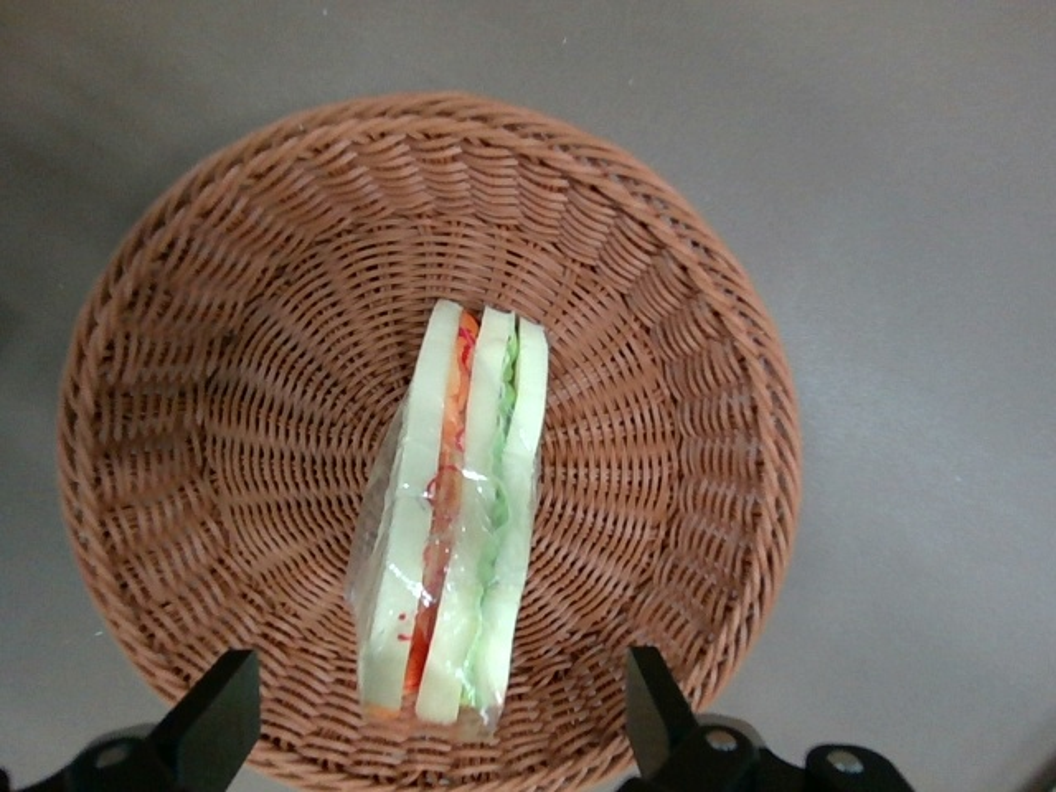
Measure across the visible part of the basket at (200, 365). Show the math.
True size ≈ 28.9 cm
Edges: (58, 443), (799, 443)
Apparent size = 799 − 58 = 741 px
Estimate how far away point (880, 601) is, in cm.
31.4
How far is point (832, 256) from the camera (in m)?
0.290
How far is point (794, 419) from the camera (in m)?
0.242
